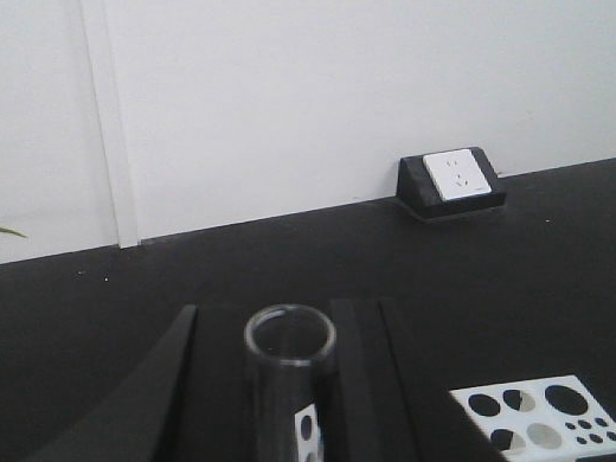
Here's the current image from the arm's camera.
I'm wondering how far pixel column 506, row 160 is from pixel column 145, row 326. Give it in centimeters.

It's about 68.0 cm.

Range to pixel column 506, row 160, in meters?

Looks like 1.026 m.

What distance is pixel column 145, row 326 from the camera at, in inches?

The camera is 26.4 in from pixel column 145, row 326.

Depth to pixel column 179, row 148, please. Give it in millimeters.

The depth is 792 mm.

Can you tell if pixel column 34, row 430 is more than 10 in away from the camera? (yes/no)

Yes.

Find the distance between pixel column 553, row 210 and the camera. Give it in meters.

It's roughly 0.933 m from the lens.

